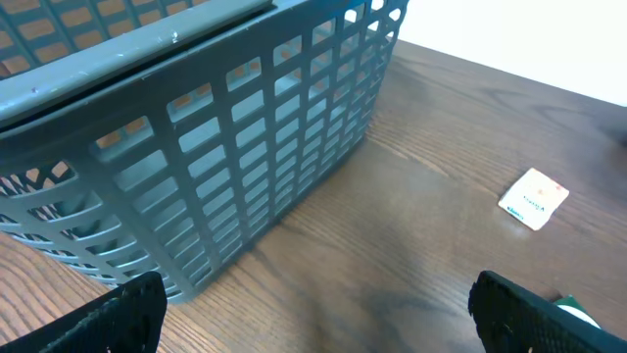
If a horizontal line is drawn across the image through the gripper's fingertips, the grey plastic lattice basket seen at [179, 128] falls above it.
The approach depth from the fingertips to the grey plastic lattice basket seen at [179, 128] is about 88 millimeters.
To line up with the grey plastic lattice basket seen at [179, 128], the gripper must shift left.
